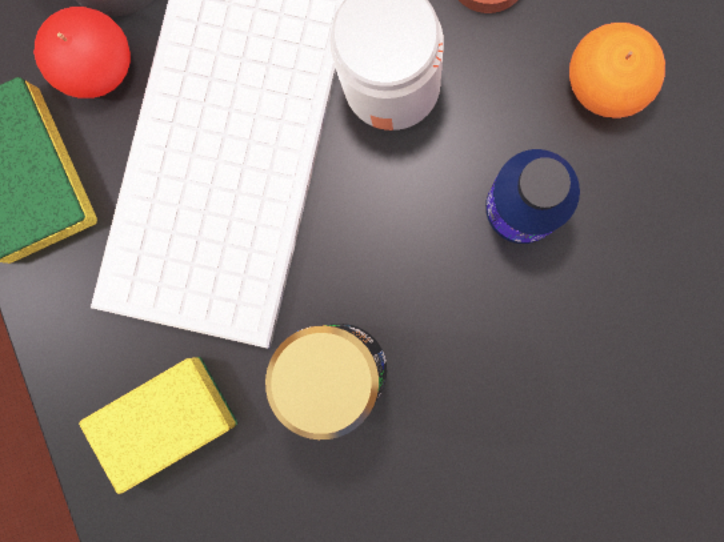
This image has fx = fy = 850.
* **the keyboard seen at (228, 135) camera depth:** 0.615 metres
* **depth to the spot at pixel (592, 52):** 0.560 metres
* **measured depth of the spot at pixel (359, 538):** 0.607 metres
